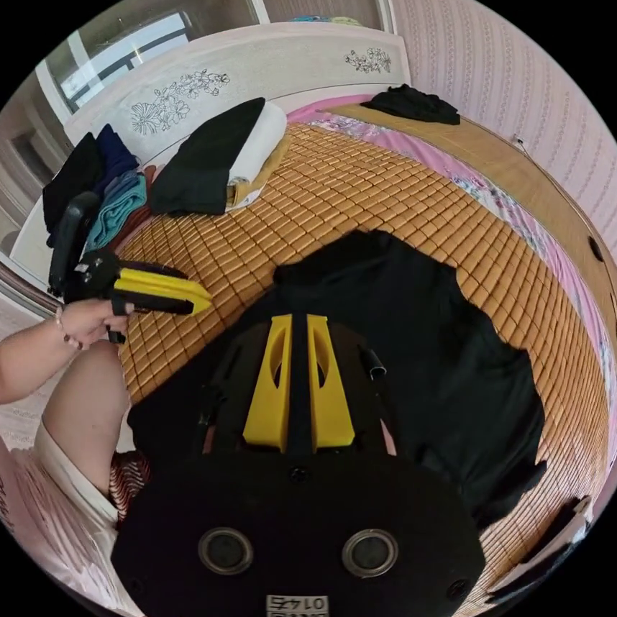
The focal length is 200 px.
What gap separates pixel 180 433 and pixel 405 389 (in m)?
0.349

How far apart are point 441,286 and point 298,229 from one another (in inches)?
11.58

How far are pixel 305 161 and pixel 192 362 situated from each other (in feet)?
2.021

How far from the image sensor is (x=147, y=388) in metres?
0.292

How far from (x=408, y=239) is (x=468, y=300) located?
162 millimetres

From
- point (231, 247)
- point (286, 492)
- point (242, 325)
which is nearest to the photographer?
point (286, 492)

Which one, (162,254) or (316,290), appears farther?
(162,254)

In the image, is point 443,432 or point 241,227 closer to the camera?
point 443,432

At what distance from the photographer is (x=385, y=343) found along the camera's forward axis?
0.273 metres

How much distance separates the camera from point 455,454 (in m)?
0.190

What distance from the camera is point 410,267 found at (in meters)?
0.326

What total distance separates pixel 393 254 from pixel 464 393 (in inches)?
10.13

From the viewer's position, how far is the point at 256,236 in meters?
0.403

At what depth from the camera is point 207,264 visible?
0.392 m

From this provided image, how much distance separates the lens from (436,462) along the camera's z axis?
19.1cm

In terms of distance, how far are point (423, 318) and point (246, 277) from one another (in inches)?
12.33

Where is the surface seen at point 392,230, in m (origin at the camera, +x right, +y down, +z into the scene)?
(0.170, -0.157, 0.370)

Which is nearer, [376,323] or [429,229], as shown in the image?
[376,323]

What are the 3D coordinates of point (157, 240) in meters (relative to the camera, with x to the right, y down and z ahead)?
(-0.444, -0.206, 0.474)

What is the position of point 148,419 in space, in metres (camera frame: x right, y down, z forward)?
(-0.287, 0.198, 0.257)

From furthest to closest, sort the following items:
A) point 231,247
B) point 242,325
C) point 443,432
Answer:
point 231,247, point 242,325, point 443,432

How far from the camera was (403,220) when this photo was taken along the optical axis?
1.242ft

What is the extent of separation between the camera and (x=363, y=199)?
41.6 centimetres
